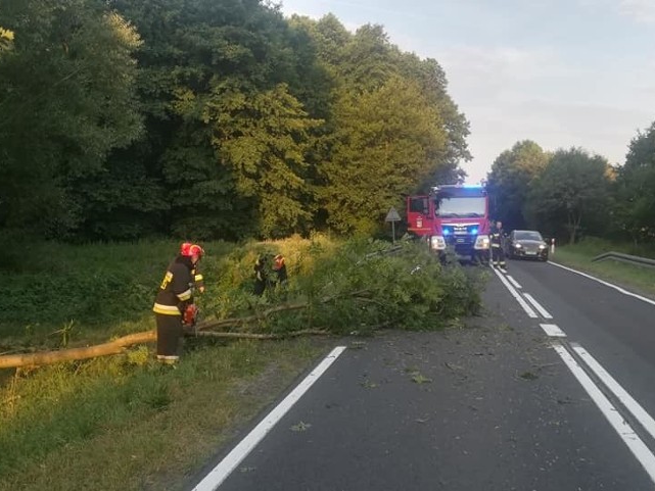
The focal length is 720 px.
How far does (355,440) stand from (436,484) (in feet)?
3.93

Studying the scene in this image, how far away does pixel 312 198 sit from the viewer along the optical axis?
4504 cm

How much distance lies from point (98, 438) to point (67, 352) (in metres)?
4.17

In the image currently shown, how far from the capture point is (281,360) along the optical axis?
32.9ft

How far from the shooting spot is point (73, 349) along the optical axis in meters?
10.5

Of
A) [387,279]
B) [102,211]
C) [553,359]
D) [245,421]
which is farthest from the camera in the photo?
[102,211]

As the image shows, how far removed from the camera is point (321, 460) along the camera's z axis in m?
5.71

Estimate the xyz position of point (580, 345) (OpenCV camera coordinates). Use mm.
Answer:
(3910, 1546, 11007)

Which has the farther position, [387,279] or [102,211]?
[102,211]

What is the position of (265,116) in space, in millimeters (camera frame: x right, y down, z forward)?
(-3185, -6600, 37222)

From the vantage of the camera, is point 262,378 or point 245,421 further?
point 262,378

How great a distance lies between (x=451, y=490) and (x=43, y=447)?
11.6ft

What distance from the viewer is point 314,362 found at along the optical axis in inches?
392

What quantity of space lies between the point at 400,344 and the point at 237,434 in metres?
5.24

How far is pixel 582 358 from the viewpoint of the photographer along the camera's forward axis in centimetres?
990

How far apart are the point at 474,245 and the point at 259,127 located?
47.5 feet

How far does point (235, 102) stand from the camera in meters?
36.0

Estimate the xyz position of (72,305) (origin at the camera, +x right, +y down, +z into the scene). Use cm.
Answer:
(-690, 163, 1984)

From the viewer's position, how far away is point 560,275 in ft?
87.9

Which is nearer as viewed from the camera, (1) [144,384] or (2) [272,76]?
(1) [144,384]

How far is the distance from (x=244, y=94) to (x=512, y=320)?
2586cm

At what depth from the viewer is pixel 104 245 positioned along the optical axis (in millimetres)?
32647

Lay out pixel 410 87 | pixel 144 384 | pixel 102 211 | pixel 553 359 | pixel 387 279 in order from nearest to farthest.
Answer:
pixel 144 384 < pixel 553 359 < pixel 387 279 < pixel 102 211 < pixel 410 87
